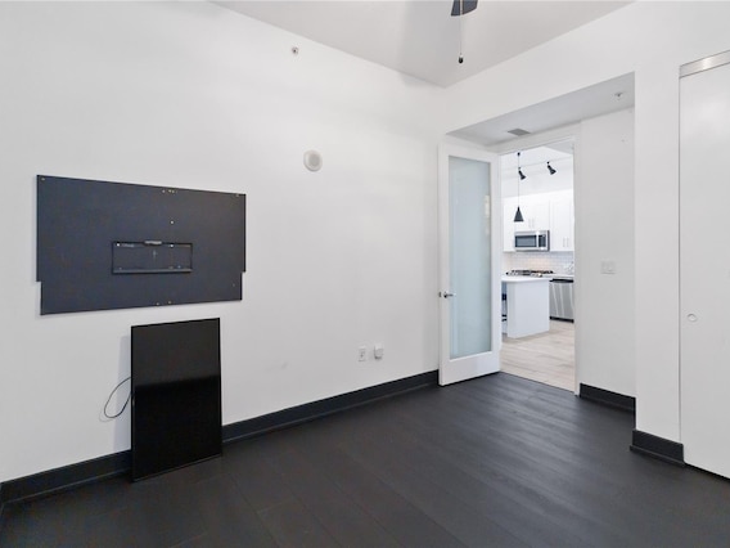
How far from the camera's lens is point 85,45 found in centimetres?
224

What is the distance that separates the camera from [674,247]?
8.16 feet

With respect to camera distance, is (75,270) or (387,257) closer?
(75,270)

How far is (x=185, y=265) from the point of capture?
102 inches

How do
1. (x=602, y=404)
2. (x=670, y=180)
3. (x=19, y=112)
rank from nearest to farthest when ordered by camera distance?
(x=19, y=112) → (x=670, y=180) → (x=602, y=404)

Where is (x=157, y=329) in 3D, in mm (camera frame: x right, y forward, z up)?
(-1342, 2438, -361)

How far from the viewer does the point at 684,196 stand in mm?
2438

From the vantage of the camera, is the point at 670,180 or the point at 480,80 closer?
the point at 670,180

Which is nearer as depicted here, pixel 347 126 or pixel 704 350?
pixel 704 350

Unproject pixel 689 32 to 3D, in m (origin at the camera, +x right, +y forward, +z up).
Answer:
(2.05, 2.40, 1.53)

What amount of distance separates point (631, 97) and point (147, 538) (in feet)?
14.5

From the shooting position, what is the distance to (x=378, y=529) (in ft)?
6.14

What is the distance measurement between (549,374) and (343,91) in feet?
12.1

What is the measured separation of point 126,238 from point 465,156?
330cm

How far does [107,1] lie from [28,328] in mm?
1994

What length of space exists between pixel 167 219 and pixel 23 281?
0.82 metres

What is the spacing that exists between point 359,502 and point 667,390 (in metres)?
2.14

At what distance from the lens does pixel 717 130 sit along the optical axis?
2302mm

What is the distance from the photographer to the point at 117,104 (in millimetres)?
2343

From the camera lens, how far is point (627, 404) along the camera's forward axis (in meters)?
3.35

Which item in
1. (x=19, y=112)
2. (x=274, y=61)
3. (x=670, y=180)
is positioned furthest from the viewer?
(x=274, y=61)

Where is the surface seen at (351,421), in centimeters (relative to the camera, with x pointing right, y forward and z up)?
(-11, 315, -122)

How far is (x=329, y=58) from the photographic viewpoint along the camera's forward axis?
324cm
